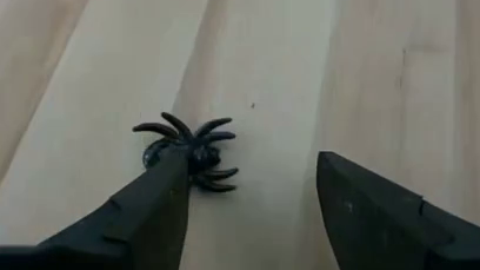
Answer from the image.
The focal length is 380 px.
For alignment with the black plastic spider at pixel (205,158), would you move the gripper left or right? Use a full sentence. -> In this image, the black plastic spider at pixel (205,158) sits on the gripper's left.
